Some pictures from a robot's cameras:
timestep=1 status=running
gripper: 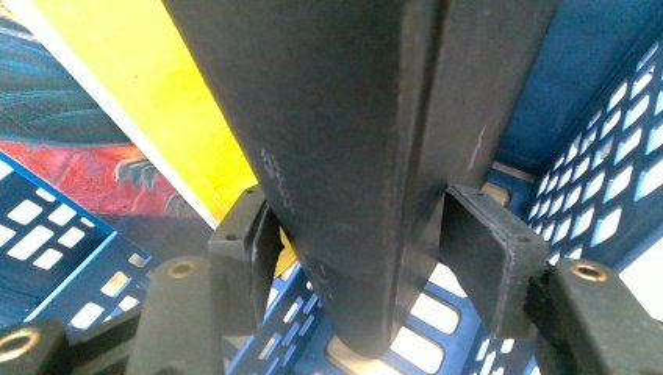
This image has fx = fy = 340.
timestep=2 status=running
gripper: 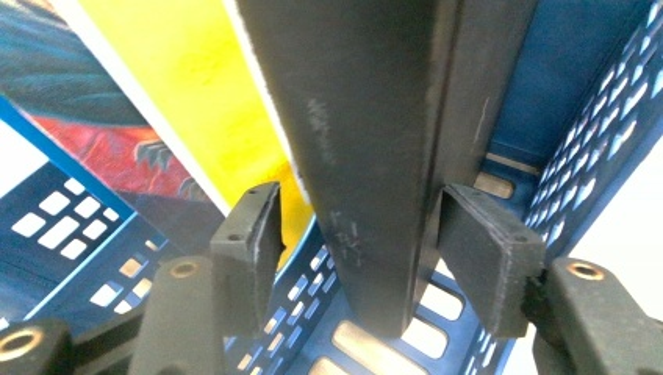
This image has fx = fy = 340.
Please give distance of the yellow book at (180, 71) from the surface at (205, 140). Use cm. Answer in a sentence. The yellow book at (180, 71) and the surface at (205, 140) sit about 3 cm from each other.
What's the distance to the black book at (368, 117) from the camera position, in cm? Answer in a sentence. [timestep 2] Looking through the camera, the black book at (368, 117) is about 7 cm away.
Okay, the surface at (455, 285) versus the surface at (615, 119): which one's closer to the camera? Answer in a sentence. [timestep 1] In the depth comparison of the surface at (455, 285) and the surface at (615, 119), the closer one is the surface at (615, 119).
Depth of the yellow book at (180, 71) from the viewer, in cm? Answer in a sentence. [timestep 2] The distance from the camera to the yellow book at (180, 71) comes out to 11 cm.
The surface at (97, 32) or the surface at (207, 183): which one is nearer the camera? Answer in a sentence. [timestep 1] In the comparison between the surface at (97, 32) and the surface at (207, 183), the closer to the camera is the surface at (97, 32).
